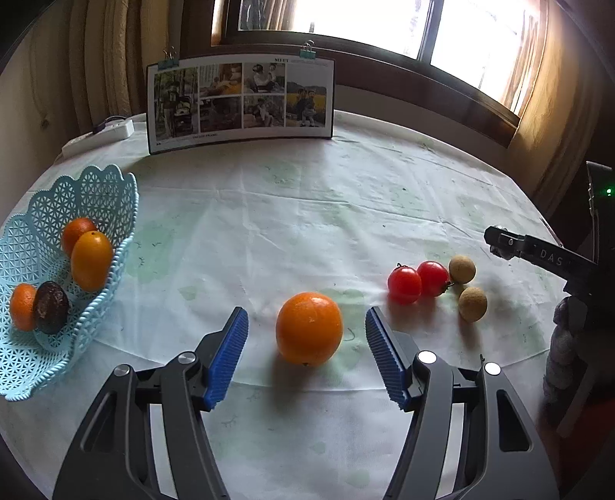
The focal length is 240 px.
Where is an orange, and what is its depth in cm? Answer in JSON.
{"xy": [309, 327], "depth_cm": 11.1}
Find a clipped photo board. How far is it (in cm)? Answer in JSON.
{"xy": [240, 102], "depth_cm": 28.6}
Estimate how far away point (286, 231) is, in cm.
19.9
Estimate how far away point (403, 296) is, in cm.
15.6
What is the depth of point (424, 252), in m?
0.207
